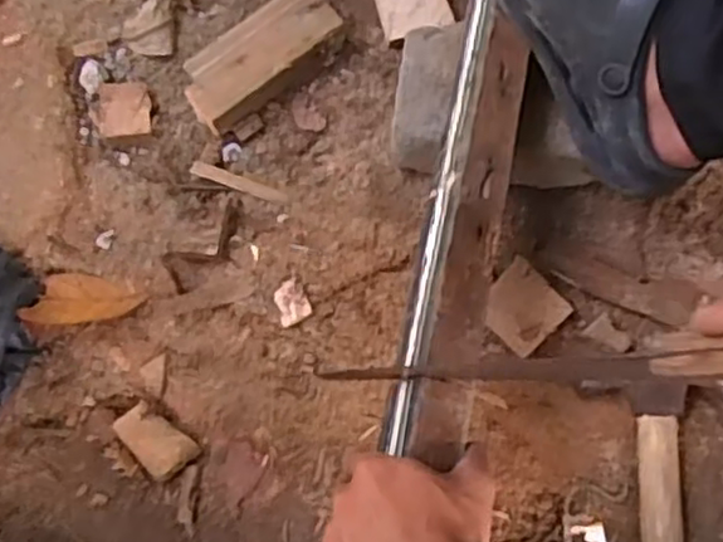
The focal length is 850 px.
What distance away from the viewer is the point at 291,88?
0.730 m

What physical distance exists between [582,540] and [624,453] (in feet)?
0.236

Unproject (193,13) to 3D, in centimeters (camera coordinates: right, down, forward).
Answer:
(-14.8, -22.7, 74.6)

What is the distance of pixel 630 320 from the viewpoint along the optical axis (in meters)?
0.664

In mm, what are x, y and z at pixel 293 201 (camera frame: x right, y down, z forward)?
(-56, -58, 705)

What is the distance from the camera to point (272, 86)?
0.725m

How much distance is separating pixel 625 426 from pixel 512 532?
11.8cm

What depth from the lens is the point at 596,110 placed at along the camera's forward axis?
587mm

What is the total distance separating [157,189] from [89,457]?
22.4 centimetres

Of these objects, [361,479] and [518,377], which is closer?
[361,479]

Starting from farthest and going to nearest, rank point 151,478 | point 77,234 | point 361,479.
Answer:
point 77,234 → point 151,478 → point 361,479

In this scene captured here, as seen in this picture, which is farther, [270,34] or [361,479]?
[270,34]

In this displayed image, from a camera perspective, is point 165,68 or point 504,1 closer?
point 504,1

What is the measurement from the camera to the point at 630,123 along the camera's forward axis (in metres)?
0.579

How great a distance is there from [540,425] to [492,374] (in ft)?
0.175

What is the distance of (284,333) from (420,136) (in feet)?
0.610

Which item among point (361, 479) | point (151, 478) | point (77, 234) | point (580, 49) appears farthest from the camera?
point (77, 234)

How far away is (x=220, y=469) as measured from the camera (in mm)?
632

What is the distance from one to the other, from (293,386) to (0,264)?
0.237 m

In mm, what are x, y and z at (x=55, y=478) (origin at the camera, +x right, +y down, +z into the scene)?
(-224, 152, 623)

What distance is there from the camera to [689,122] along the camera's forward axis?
554 mm

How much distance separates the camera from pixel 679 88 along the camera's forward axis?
0.542 m

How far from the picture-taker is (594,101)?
1.917ft
